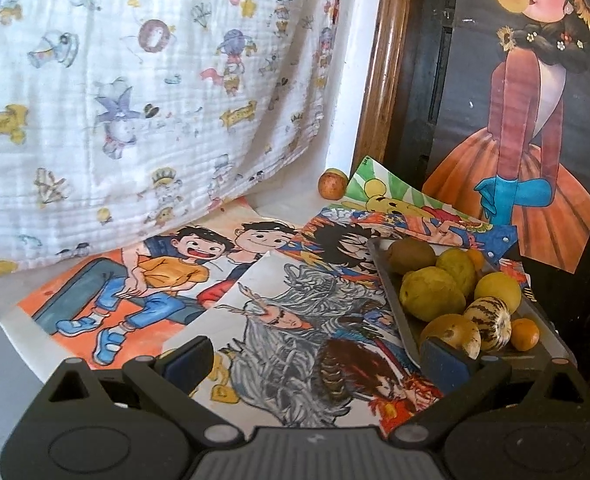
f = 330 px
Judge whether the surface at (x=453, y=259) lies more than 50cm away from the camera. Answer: no
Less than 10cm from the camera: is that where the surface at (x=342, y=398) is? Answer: no
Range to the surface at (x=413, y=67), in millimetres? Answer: 850
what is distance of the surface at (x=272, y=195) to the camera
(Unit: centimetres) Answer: 62
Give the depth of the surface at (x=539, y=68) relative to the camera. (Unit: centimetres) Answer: 66
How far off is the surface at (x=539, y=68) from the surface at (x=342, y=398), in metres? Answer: 1.05
